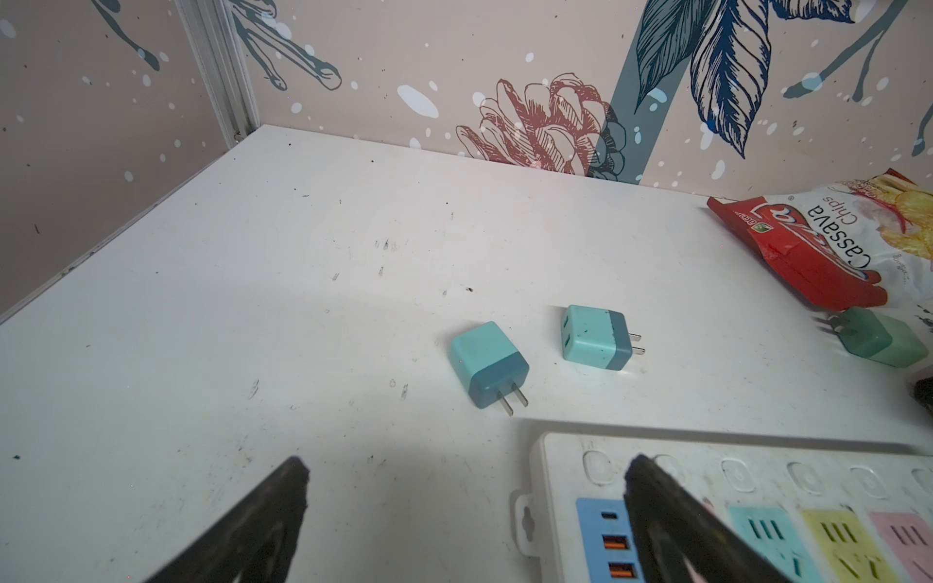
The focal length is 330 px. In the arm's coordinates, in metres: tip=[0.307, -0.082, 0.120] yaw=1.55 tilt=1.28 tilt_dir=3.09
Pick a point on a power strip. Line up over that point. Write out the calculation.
Power strip: pixel (756, 470)
Where the gripper would land: (432, 557)
Offset right in the image: about 0.185 m
Offset up in the image: about 0.035 m
Image right, in the arm's axes = (cos(yaw), sin(yaw)) = (cos(1.55), sin(1.55)) = (0.021, 1.000)
Image up, in the arm's axes = (-sin(yaw), cos(yaw)) = (-1.000, 0.021)
Move = offset right * image right + offset up * image up = 0.185 * (0.021, 1.000) + 0.035 * (-1.000, 0.021) = (-0.031, 0.186) m
New position = tip + move = (0.307, -0.082) + (-0.031, 0.186) = (0.276, 0.104) m
Distance to move = sqrt((-0.031)^2 + 0.186^2) = 0.189 m
Lined up already (within 0.02 m)? 0.189 >= 0.02, so no
